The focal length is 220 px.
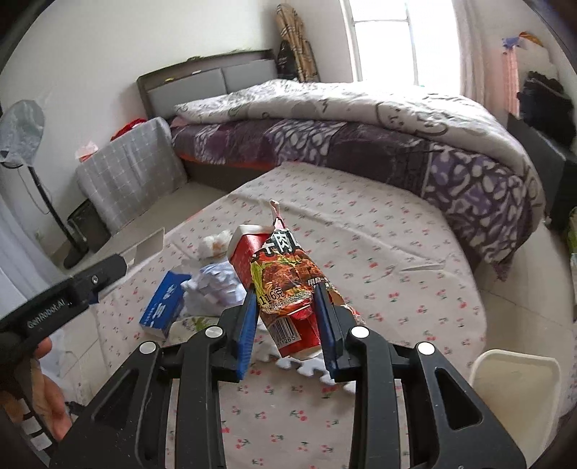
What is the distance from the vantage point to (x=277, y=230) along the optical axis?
14.1 centimetres

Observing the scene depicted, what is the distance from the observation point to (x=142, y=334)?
0.282 m

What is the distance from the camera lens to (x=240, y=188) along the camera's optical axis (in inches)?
21.63

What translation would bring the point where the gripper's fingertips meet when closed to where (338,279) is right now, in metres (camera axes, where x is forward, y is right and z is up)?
(0.180, 0.071, -0.025)

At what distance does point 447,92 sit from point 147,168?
2735 mm

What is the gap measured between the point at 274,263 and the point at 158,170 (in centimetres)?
141.7

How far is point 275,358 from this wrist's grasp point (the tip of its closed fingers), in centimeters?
15.7

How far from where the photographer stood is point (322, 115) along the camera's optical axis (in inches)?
24.59

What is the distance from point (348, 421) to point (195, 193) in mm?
1311

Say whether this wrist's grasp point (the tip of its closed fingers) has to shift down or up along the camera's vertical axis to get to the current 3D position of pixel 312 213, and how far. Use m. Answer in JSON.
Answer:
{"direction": "up", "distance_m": 0.079}

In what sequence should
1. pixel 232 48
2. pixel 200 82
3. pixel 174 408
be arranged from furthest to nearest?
pixel 232 48
pixel 200 82
pixel 174 408

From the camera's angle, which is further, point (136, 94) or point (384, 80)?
point (384, 80)

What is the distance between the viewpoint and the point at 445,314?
226 millimetres

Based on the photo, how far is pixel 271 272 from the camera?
123mm

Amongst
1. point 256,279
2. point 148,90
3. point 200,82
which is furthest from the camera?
point 200,82

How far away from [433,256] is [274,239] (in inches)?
11.46

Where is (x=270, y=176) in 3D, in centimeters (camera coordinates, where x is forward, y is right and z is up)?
(58.6, -4.9, 16.2)

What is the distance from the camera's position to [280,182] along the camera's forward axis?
0.537 m

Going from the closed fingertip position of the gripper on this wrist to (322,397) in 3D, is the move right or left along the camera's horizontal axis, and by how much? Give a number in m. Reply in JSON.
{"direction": "right", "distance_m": 0.036}

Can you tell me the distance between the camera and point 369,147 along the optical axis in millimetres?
488

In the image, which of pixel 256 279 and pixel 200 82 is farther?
pixel 200 82

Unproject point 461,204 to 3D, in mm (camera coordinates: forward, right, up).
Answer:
(371, 375, 69)

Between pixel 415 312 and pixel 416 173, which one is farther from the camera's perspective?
pixel 416 173

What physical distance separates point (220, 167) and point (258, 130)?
13.78 inches

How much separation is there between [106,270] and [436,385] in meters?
0.189

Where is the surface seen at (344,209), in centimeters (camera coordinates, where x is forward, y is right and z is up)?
(41.5, 10.7, 5.1)

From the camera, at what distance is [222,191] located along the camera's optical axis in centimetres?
117.1
